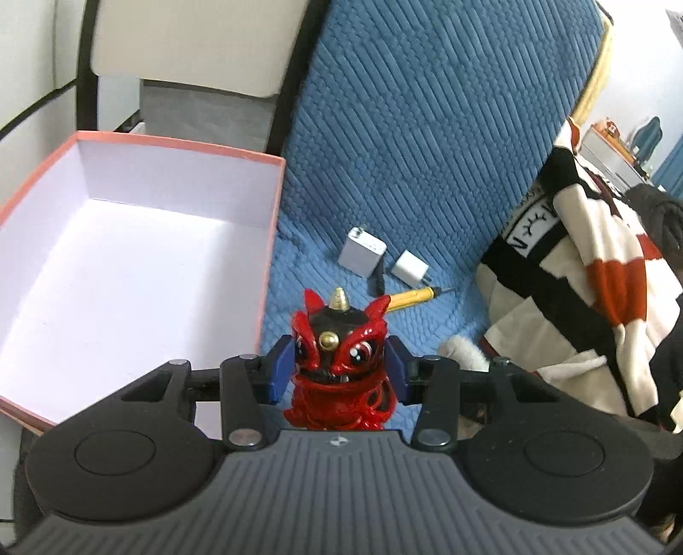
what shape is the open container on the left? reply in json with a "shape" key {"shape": "rectangular"}
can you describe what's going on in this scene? a black gripper has its two jaws on either side of a glossy red and black creature figurine, which is sitting on a blue quilted cover. an empty open bin with a white inside and an orange-pink rim is on the left, and two white plug-like blocks and a yellow-handled tool lie behind the figurine. on the right there's a bunched-up striped fabric in cream, black and rust.
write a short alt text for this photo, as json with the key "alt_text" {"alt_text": "a robot gripper closing around a shiny red and black figurine on a blue quilted cover, next to an open bin with a white inside"}
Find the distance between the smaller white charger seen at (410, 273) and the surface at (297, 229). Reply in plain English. Close to 17.3cm.
